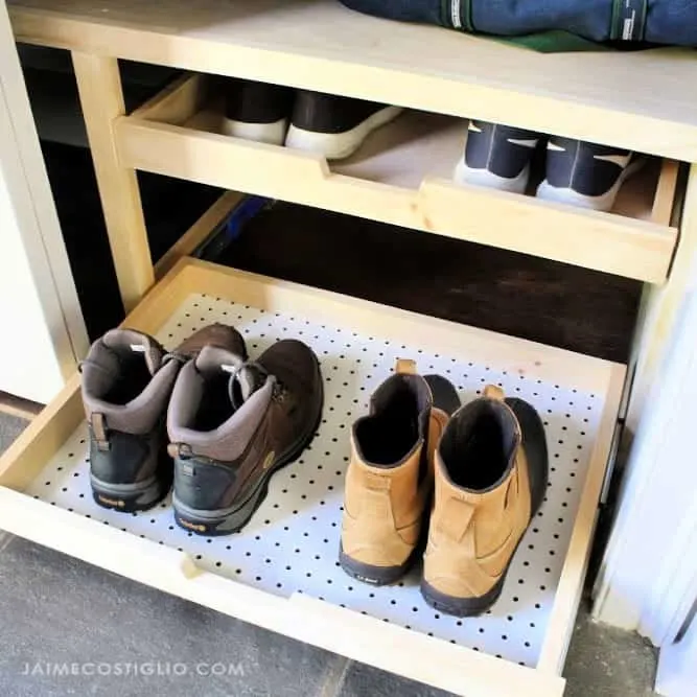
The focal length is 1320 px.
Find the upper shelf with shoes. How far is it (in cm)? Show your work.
Pixel: (387, 171)
Edges: (123, 117), (675, 238)
Span in pixels = sqrt((675 - 123)**2 + (238 - 117)**2) = 565 px
Actual span ~ 70.7 cm
Distance = focal length * actual span / span in pixels = 1320 * 70.7 / 565 = 165.2 cm
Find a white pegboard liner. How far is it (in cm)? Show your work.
Pixel: (320, 479)
Edges: (73, 437), (571, 525)
Span in pixels = sqrt((571 - 73)**2 + (525 - 437)**2) = 506 px
Actual span ~ 61.4 cm
Distance = focal length * actual span / span in pixels = 1320 * 61.4 / 506 = 160.2 cm
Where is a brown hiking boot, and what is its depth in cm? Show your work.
Pixel: (482, 501)
Edges: (452, 613), (509, 398)
Span in pixels = sqrt((509 - 452)**2 + (613 - 398)**2) = 222 px
Actual span ~ 24.6 cm
Distance = focal length * actual span / span in pixels = 1320 * 24.6 / 222 = 146.3 cm
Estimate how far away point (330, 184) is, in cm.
163.1
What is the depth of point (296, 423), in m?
1.65
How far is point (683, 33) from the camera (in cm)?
149.2
